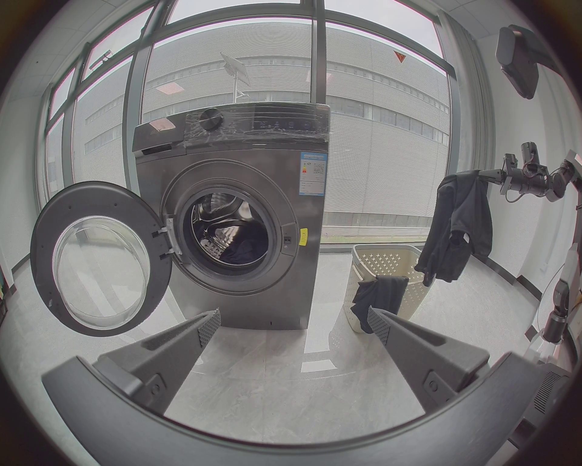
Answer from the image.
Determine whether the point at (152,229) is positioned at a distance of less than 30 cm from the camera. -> No
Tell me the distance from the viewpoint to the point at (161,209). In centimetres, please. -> 40.9 cm
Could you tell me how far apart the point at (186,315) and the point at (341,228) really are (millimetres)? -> 1242 mm
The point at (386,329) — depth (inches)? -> 2.9 in
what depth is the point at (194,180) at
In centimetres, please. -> 38.4 cm
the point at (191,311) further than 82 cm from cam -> No
